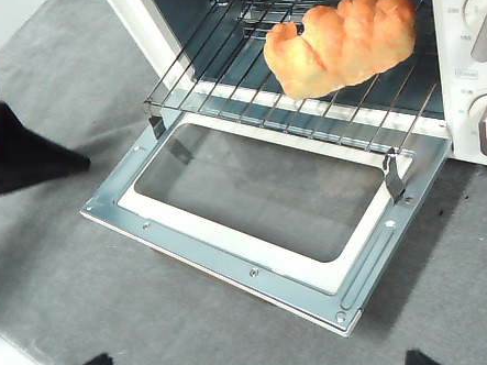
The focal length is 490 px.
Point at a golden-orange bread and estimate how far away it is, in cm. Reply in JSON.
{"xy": [351, 42], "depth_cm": 33.5}
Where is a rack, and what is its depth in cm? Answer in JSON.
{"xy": [219, 77], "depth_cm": 49.5}
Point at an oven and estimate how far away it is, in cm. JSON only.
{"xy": [289, 198], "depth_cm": 43.9}
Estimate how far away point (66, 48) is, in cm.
72.3
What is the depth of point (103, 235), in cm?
49.9
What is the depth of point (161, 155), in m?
0.531
